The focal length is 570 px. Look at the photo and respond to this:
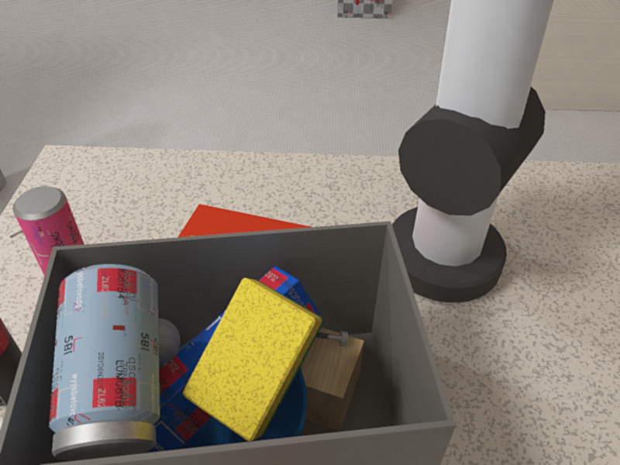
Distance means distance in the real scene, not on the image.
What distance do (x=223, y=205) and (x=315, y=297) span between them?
267 mm

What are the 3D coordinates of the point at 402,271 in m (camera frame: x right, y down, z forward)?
(0.078, 0.033, 0.475)

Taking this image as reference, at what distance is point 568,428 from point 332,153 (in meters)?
1.59

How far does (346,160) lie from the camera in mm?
864

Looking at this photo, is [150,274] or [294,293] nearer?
[294,293]

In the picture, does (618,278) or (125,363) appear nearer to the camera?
(125,363)

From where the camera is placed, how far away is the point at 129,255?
0.50 metres

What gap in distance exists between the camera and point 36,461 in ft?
1.36

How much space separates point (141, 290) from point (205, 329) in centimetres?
8.4

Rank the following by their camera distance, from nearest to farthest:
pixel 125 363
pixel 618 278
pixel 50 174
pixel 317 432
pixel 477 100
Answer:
pixel 125 363 → pixel 477 100 → pixel 317 432 → pixel 618 278 → pixel 50 174

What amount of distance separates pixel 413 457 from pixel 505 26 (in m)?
0.35

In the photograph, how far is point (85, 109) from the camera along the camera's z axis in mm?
2255

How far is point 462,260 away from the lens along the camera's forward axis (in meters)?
0.66

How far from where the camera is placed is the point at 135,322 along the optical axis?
0.41 metres

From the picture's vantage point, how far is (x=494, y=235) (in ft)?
2.29

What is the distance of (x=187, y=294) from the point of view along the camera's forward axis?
0.55 meters

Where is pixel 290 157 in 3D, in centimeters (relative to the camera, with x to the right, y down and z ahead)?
(-3.0, -11.5, 86.8)
